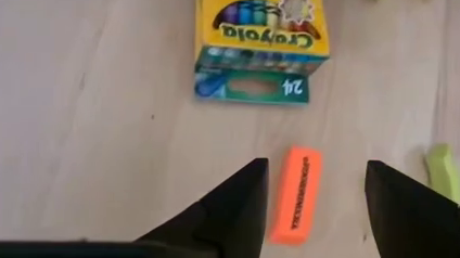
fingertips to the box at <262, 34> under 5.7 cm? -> No
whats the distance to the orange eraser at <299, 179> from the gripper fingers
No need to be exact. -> 10 cm
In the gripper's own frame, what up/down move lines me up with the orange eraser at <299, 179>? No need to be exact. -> 5 cm down
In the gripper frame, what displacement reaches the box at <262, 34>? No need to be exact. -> 2 cm left, 3 cm up, 10 cm forward
